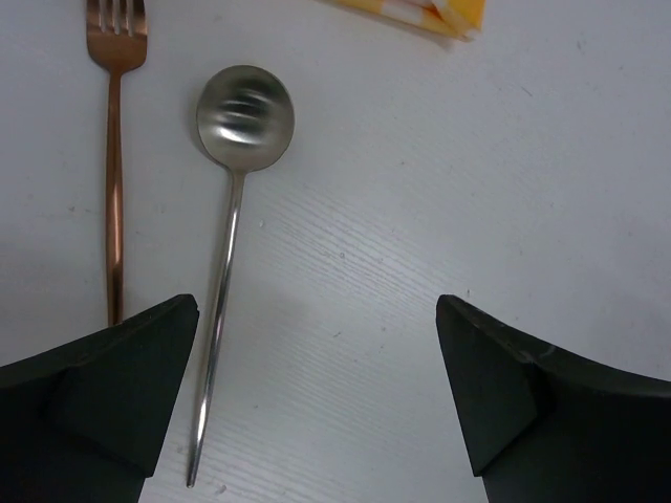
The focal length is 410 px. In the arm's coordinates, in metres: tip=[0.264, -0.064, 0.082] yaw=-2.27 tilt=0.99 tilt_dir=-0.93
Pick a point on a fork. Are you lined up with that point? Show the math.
Fork: at (115, 21)
Going straight down, the gripper lands at: (280, 295)
Gap right in the image ≈ -0.082 m
Gap up in the image ≈ 0.132 m
Image right, in the arm's axes = (cos(yaw), sin(yaw)) = (cos(-2.27), sin(-2.27)) = (-0.644, -0.765)
Image up, in the arm's axes = (-sin(yaw), cos(yaw)) = (0.765, -0.644)
Move = gap right · image right + gap up · image up = -0.082 · (-0.644, -0.765) + 0.132 · (0.765, -0.644) = (0.154, -0.022) m
Target = tip + move = (0.264, -0.064) + (0.154, -0.022) = (0.418, -0.086) m
Distance to move = √(0.154² + (-0.022)²) = 0.156 m
Lined up (within 0.02 m)? 0.156 ≥ 0.02, so no
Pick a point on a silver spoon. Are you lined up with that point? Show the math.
Silver spoon: at (245, 119)
Going straight down, the gripper lands at: (280, 295)
Gap right in the image ≈ -0.022 m
Gap up in the image ≈ 0.086 m
Image right, in the arm's axes = (cos(yaw), sin(yaw)) = (cos(-2.27), sin(-2.27)) = (-0.644, -0.765)
Image up, in the arm's axes = (-sin(yaw), cos(yaw)) = (0.765, -0.644)
Move = gap right · image right + gap up · image up = -0.022 · (-0.644, -0.765) + 0.086 · (0.765, -0.644) = (0.080, -0.039) m
Target = tip + move = (0.264, -0.064) + (0.080, -0.039) = (0.344, -0.103) m
Distance to move = √(0.080² + (-0.039)²) = 0.089 m
Lined up (within 0.02 m)? 0.089 ≥ 0.02, so no
